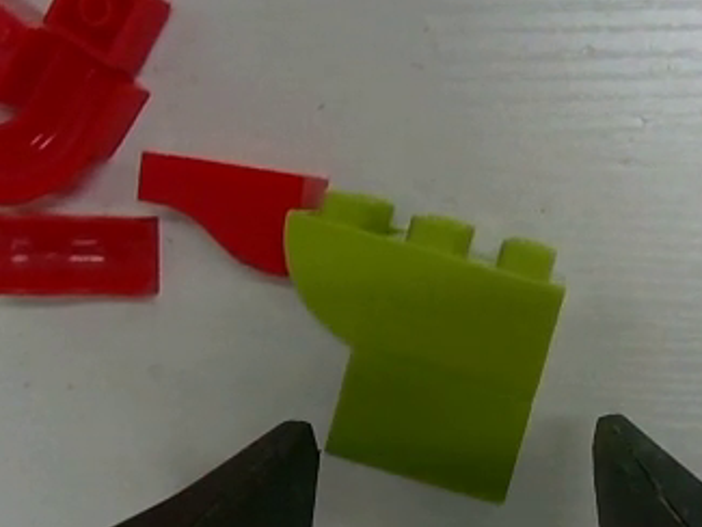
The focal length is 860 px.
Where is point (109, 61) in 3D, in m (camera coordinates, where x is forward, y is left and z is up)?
(0.172, 0.045, 0.038)

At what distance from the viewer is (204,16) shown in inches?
7.01

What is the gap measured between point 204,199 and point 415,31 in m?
0.05

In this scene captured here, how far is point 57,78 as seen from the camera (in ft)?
0.57

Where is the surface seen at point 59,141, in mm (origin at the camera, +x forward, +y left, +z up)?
(177, 55, 23)

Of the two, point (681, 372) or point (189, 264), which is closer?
point (681, 372)

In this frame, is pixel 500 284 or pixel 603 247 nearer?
pixel 500 284

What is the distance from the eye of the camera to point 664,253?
159 millimetres

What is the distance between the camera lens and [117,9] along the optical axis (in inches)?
6.76

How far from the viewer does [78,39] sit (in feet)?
0.57

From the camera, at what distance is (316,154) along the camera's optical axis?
0.17 m

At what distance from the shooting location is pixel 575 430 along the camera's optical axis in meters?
0.17

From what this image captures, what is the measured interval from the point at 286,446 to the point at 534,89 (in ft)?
0.27

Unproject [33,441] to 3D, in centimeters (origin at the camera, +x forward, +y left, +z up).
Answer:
(19.5, 6.8, -3.9)

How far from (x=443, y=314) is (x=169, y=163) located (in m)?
0.06

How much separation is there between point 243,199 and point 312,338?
3.2 cm

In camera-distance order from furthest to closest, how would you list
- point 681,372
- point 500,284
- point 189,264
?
point 189,264
point 681,372
point 500,284

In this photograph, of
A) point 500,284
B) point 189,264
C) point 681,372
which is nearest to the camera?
point 500,284

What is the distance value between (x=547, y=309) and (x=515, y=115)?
0.05 m

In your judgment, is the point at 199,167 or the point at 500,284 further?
the point at 199,167

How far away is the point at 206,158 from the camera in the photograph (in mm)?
180

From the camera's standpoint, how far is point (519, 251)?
0.473 feet
